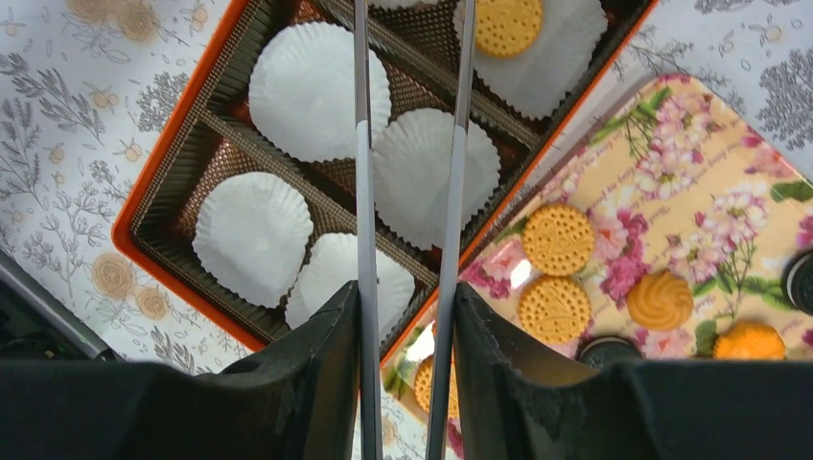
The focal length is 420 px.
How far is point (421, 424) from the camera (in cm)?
32.9
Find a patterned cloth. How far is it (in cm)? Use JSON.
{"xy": [100, 55], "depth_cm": 31.5}
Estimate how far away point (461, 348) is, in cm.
11.4
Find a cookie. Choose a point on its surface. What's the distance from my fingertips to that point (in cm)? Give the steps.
Where the fingertips would meet: pixel (408, 285), depth ≈ 14.9 cm
Cookie: pixel (557, 234), depth ≈ 27.9 cm
Forward = object depth − fingertip depth = 27.9 − 14.9 = 13.0 cm
Right of the fingertips ≈ 10.0 cm
Down from the fingertips ≈ -1.9 cm
Total distance = √(forward² + right² + down²) = √(13.0² + 10.0² + (-1.9)²) = 16.5 cm
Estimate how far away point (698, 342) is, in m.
0.29
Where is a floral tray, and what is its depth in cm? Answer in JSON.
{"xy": [692, 196], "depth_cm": 27.3}
